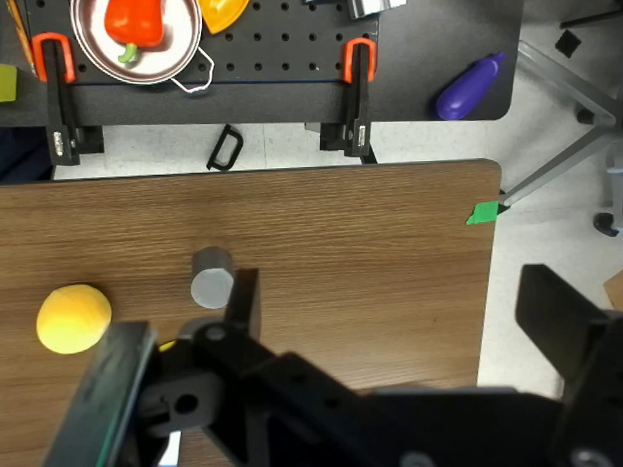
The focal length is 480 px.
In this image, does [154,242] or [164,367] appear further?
[154,242]

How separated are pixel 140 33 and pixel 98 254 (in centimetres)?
22.1

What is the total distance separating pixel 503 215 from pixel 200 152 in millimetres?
887

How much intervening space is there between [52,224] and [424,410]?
47.6 cm

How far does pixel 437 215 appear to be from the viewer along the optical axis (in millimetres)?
552

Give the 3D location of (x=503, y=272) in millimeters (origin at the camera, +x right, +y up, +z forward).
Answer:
(590, -119, 1470)

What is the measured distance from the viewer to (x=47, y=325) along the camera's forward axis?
1.462 ft

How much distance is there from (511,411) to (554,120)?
4.819ft

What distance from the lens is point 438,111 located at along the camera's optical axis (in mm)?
526

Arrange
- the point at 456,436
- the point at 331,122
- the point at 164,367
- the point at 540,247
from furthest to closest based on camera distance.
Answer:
1. the point at 540,247
2. the point at 331,122
3. the point at 164,367
4. the point at 456,436

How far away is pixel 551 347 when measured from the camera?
141 millimetres

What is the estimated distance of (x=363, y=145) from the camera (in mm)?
505

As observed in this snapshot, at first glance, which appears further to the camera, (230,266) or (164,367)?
(230,266)

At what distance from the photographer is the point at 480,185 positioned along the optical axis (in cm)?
55.2

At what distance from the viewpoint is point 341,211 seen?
1.729ft

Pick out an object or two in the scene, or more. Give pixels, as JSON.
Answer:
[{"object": "carton", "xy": [171, 447]}]

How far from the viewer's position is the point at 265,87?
0.492 m

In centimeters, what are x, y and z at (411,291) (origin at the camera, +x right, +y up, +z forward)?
(12.0, -7.0, 57.3)
